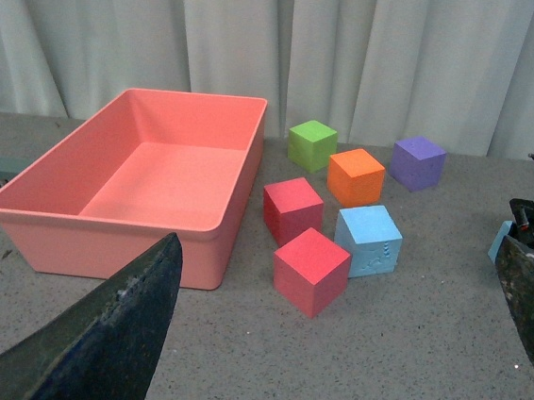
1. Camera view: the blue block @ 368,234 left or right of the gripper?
right
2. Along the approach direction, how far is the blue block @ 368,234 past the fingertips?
approximately 26.4 cm
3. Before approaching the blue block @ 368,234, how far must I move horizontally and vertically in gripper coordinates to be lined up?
6.8 cm right, 20.1 cm down
